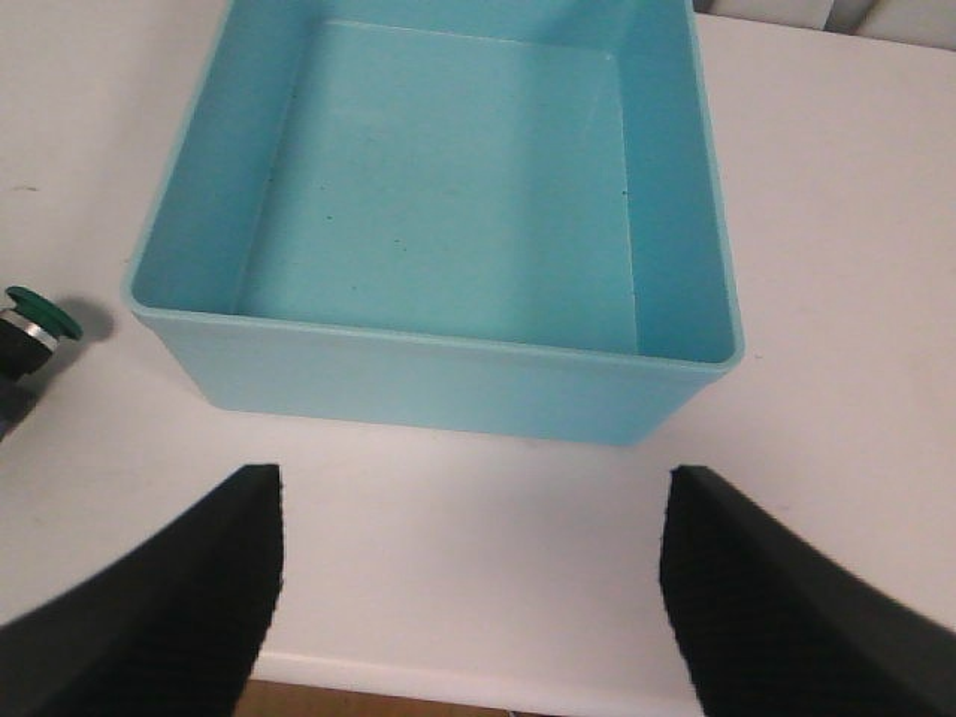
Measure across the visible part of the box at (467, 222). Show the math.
Real size ~ 23.5 cm
Edges: (153, 222), (722, 222)
Apparent size = 722 - 153 = 569 px
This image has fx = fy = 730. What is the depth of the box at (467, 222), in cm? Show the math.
Distance from the camera = focal length * real size / apparent size = 730 * 23.5 / 569 = 30.1 cm
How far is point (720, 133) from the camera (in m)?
0.493
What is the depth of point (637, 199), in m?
0.430
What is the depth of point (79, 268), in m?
0.389
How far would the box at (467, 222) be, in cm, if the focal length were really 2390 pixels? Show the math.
Distance from the camera = focal length * real size / apparent size = 2390 * 23.5 / 569 = 98.7 cm
